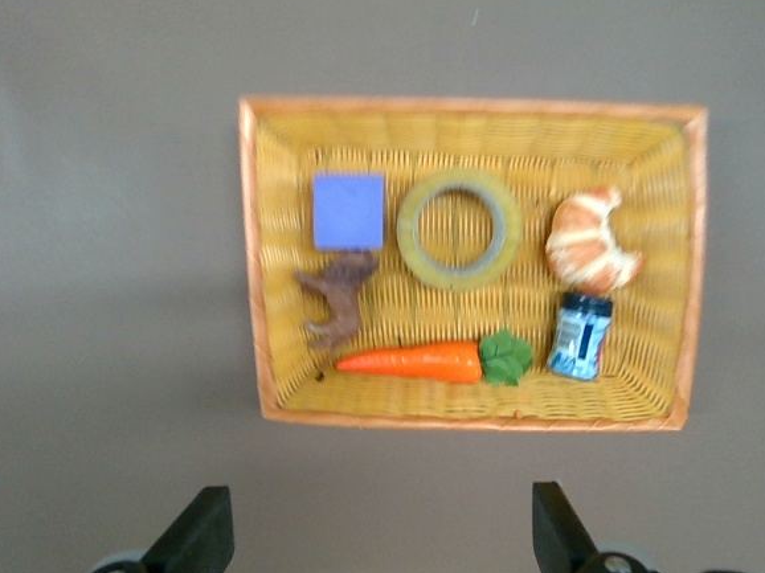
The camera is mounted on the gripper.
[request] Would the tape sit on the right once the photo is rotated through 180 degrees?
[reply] No
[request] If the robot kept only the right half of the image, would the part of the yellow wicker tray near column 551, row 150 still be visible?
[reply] Yes
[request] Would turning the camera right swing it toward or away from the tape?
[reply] Toward
